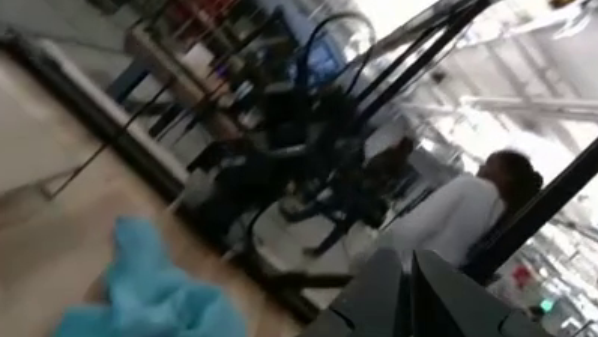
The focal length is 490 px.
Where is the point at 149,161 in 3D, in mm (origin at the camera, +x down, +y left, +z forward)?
(-9, 227, 792)

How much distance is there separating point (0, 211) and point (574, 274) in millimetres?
5097

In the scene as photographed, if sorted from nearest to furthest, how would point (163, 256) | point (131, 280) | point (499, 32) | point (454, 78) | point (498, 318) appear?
point (498, 318) → point (131, 280) → point (163, 256) → point (499, 32) → point (454, 78)

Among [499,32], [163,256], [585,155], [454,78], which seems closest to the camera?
[163,256]

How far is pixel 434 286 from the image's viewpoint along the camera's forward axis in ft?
0.265

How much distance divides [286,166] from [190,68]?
1405mm

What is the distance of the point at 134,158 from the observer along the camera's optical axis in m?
0.767

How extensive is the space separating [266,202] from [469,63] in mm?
4512

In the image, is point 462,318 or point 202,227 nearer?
point 462,318

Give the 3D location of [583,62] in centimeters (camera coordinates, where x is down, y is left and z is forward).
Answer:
(-89.0, -237.2, 379.1)

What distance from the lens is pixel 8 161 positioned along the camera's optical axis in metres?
0.431

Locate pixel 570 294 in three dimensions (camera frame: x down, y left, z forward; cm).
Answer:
(124.7, -268.7, 445.0)

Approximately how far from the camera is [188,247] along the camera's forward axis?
0.689 m

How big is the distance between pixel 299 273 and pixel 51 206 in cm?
41.2

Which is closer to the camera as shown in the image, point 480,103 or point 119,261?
point 119,261

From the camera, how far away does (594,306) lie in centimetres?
438.1

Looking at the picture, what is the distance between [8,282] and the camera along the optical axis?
0.388m

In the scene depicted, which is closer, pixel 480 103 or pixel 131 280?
pixel 131 280

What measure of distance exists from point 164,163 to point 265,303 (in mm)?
286

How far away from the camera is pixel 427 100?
5.040 m

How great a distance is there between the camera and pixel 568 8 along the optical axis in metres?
3.289

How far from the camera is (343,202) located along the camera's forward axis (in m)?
0.626

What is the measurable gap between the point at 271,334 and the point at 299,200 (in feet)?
0.644
